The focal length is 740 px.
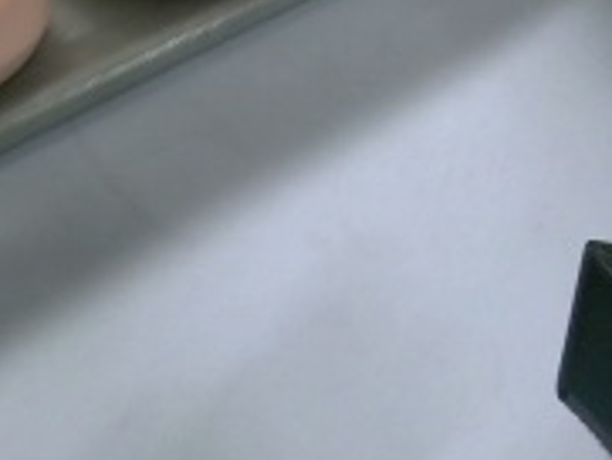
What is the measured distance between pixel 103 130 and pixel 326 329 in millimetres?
79

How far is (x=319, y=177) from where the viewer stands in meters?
0.195

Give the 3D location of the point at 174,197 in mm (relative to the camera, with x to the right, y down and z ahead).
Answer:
(-34, -8, 184)

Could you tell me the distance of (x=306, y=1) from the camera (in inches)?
9.16

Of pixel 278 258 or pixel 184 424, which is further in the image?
pixel 278 258

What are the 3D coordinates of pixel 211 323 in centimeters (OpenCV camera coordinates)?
(-2.2, 2.1, 16.6)

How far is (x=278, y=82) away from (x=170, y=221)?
5.7cm

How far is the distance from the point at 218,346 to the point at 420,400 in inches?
1.84

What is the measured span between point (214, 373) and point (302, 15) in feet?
0.394

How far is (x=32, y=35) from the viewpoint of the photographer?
0.596ft

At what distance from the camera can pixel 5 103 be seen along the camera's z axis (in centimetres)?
18.4

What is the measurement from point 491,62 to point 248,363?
12.4cm

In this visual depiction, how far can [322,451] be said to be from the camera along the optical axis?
15.4 centimetres

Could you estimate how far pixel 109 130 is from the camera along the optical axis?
0.192m

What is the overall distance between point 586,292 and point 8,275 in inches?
4.94

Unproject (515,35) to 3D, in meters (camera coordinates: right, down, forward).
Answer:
(0.063, -0.059, 0.239)

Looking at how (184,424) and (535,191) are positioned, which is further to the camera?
(535,191)

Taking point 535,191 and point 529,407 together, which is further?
point 535,191

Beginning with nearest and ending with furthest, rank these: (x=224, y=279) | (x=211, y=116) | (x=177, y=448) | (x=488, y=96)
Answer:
(x=177, y=448) < (x=224, y=279) < (x=211, y=116) < (x=488, y=96)

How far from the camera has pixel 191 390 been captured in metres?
0.156

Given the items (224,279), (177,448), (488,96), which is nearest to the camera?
(177,448)

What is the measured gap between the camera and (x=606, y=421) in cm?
8.9

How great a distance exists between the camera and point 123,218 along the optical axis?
178mm
